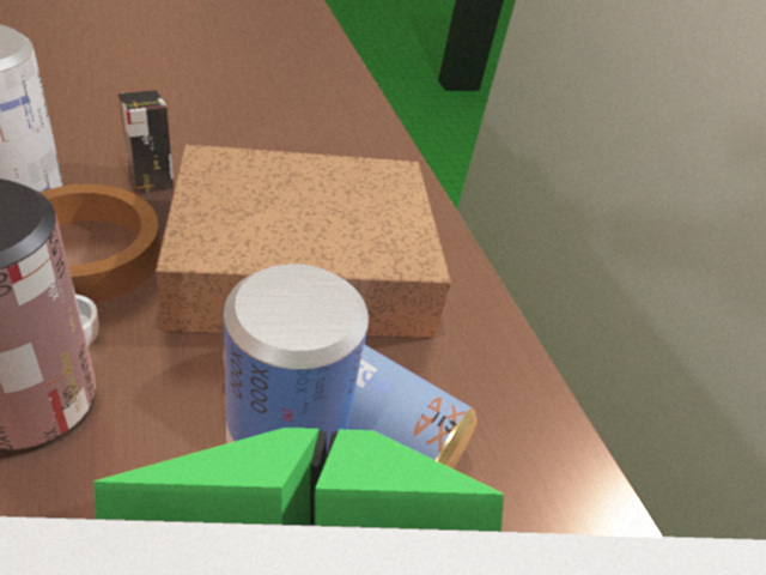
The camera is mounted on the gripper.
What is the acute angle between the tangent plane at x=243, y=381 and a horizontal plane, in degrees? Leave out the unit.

90

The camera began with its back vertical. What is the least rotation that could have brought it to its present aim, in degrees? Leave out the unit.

42

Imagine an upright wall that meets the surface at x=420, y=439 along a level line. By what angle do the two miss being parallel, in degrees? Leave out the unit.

54

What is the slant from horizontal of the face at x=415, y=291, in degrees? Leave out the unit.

90

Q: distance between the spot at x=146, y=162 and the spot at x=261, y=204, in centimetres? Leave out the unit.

11.7

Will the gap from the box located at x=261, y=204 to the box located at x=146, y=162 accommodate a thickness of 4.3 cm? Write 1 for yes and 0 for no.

0

